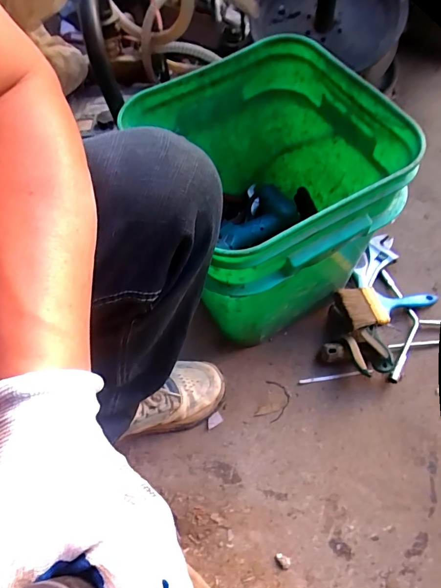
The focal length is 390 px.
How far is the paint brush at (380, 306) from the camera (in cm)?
67.5
